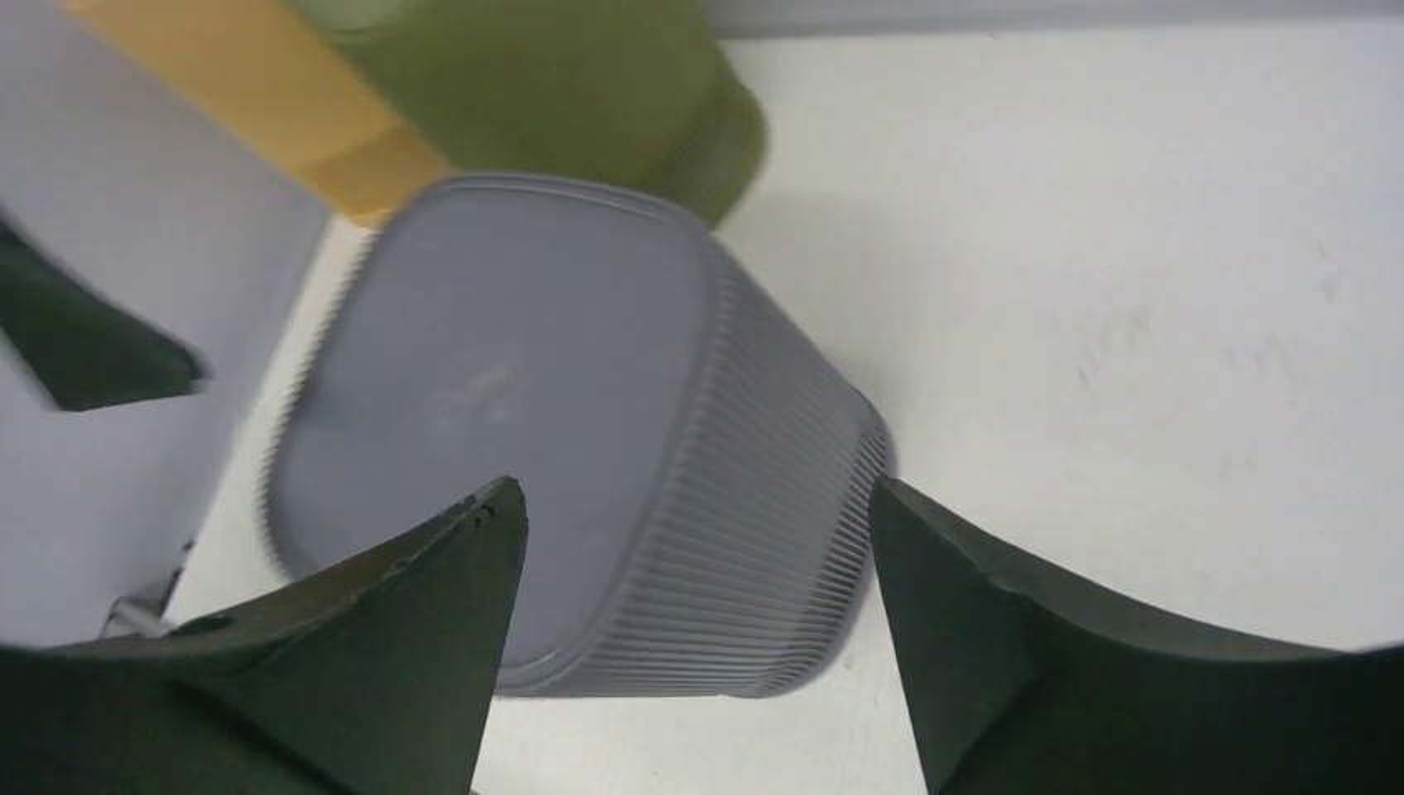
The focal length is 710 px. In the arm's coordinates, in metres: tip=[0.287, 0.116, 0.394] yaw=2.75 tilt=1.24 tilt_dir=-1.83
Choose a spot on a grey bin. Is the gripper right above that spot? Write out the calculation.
Grey bin: at (563, 351)
Spot straight below the gripper: (900, 595)
Error right in the image ~ -0.088 m
Error up in the image ~ 0.077 m
Image right, in the arm's axes = (cos(yaw), sin(yaw)) = (cos(2.75), sin(2.75)) = (-0.924, 0.382)
Image up, in the arm's axes = (-sin(yaw), cos(yaw)) = (-0.382, -0.924)
Move = error right * image right + error up * image up = -0.088 * (-0.924, 0.382) + 0.077 * (-0.382, -0.924) = (0.052, -0.105) m
New position = tip + move = (0.287, 0.116) + (0.052, -0.105) = (0.339, 0.011) m
Length of the move = sqrt(0.052**2 + (-0.105)**2) = 0.117 m
Lined up (within 0.02 m)? 0.117 >= 0.02, so no
